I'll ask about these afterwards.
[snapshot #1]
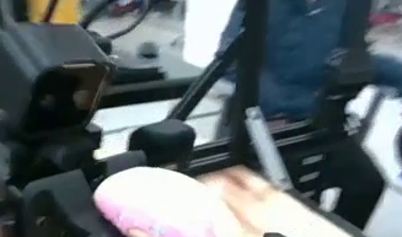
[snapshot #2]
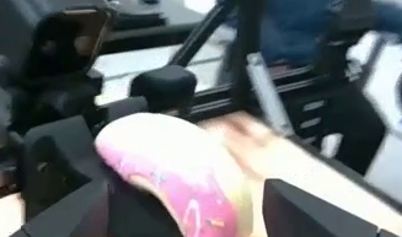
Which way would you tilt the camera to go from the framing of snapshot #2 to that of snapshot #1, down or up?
Up.
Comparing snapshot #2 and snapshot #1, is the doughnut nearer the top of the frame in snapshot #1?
No.
